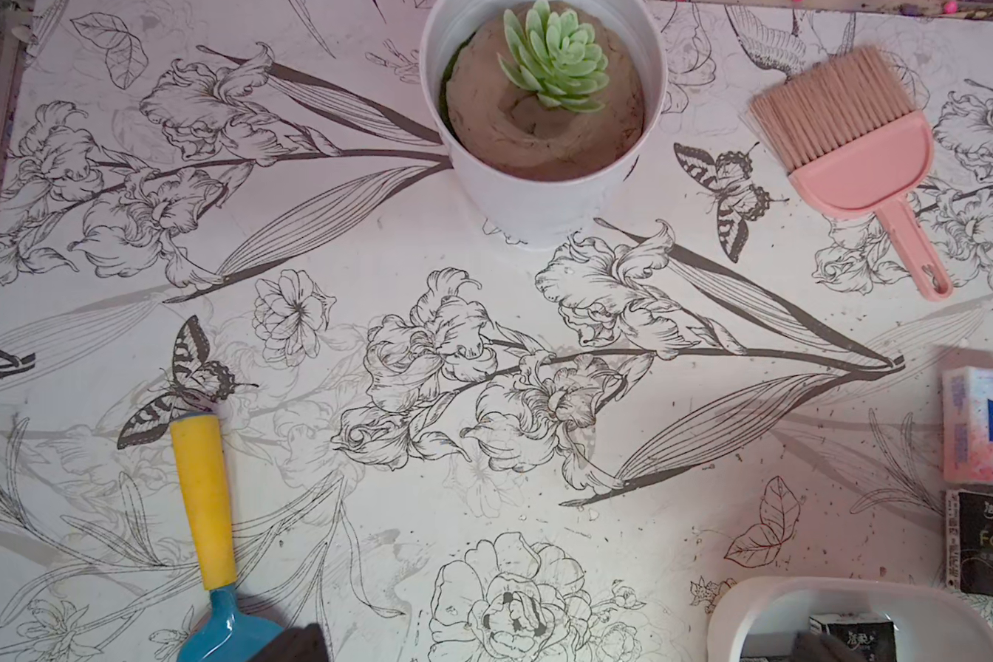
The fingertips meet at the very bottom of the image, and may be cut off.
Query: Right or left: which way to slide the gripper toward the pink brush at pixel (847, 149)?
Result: Right.
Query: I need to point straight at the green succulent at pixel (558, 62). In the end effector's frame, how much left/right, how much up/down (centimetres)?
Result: 0.4 cm to the left, then 10.8 cm up.
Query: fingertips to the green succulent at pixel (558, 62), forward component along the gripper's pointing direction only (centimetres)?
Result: 23.0 cm.
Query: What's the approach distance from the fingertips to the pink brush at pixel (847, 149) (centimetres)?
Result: 35.5 cm.
